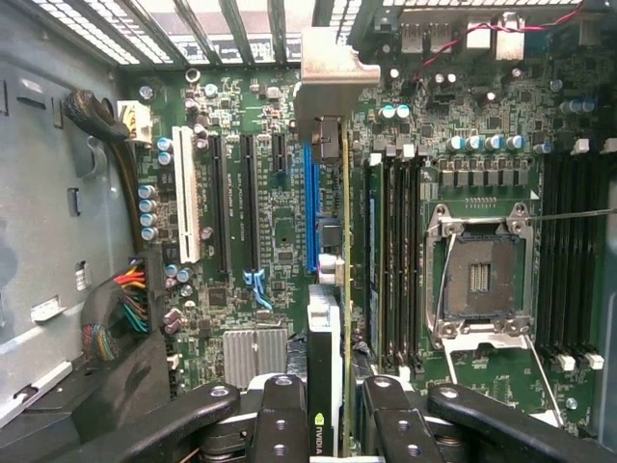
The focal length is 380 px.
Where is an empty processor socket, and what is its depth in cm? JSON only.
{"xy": [477, 276], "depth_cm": 26.4}
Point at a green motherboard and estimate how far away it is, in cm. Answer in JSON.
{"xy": [271, 231], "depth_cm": 25.7}
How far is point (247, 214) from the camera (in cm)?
25.4
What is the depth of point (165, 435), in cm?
8.2
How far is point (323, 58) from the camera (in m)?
0.131
